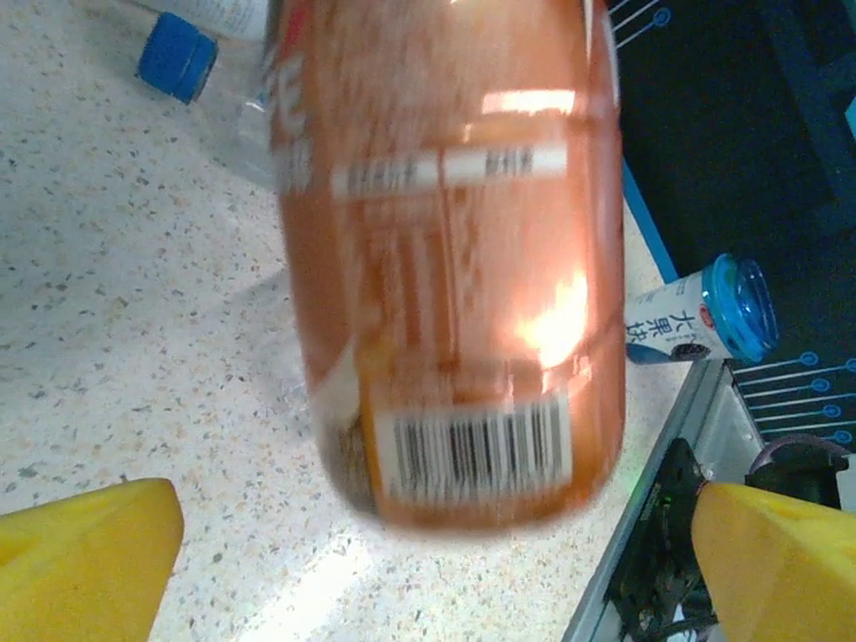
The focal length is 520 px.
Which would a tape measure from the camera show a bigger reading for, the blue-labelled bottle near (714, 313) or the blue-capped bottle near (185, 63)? the blue-labelled bottle
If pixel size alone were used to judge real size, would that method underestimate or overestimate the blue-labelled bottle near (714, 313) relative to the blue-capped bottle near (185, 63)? underestimate
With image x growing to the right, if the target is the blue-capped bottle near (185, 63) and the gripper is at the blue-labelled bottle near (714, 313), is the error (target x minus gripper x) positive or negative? negative
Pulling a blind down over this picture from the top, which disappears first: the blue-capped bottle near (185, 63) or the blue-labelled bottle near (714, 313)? the blue-capped bottle
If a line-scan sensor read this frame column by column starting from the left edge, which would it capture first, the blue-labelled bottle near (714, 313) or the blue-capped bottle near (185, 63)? the blue-capped bottle
